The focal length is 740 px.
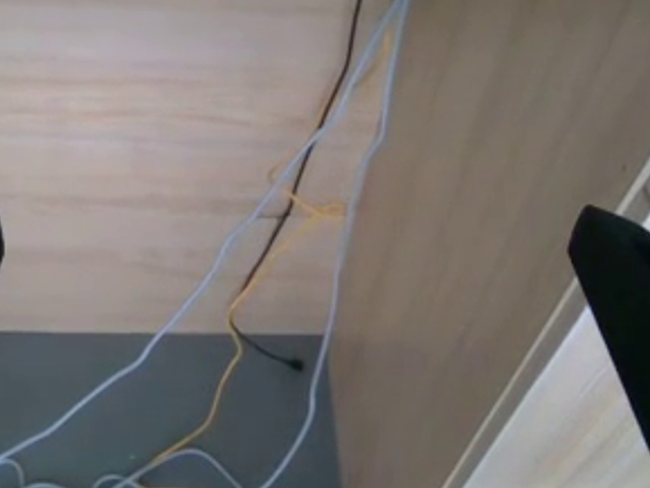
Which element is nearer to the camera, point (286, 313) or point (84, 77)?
point (84, 77)

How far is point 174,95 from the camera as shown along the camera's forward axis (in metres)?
0.902

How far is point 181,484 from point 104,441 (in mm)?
134

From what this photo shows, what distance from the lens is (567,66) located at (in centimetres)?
50.8

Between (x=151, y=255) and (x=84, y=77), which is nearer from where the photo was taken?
(x=84, y=77)

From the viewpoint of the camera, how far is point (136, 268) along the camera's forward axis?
1.116 metres

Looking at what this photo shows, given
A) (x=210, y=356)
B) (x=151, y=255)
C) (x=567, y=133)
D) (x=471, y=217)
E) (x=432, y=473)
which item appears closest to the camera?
(x=567, y=133)

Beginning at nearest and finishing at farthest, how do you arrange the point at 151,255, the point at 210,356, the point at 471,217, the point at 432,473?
the point at 471,217 < the point at 432,473 < the point at 151,255 < the point at 210,356

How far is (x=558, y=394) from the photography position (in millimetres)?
541

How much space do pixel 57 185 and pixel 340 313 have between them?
0.452m

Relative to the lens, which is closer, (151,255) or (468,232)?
(468,232)

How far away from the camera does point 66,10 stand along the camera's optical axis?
80.9 cm

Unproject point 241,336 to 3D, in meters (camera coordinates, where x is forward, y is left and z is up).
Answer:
(1.244, 0.139, -0.155)

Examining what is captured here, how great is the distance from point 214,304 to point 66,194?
0.308 meters

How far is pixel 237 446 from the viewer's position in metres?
1.128

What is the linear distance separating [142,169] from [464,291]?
0.496 m

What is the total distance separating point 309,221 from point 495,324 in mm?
498

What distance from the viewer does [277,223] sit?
1.068m

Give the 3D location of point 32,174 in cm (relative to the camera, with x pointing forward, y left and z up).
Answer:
(96.7, 38.8, 9.2)

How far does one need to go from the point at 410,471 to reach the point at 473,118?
1.230 ft

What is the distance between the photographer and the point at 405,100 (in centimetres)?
83.1

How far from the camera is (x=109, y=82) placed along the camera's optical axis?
880 mm

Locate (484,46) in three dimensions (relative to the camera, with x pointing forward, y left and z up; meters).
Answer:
(0.637, -0.128, 0.161)
